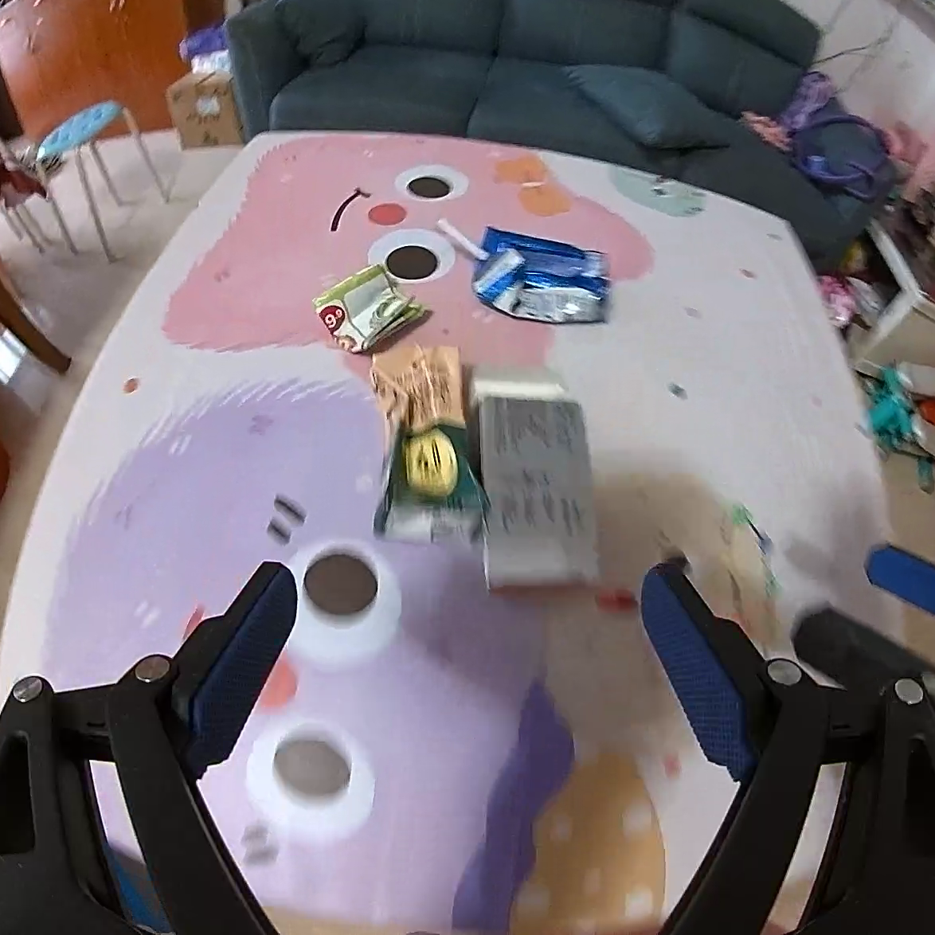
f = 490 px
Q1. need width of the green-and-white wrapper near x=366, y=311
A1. 5.7 cm.

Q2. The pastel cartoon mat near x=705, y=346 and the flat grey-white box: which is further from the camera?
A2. The pastel cartoon mat.

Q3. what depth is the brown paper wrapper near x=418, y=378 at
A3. 26.8 cm.

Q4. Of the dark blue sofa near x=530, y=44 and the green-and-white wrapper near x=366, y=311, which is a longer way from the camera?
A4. The dark blue sofa.

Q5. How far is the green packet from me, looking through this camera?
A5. 24.4 cm.

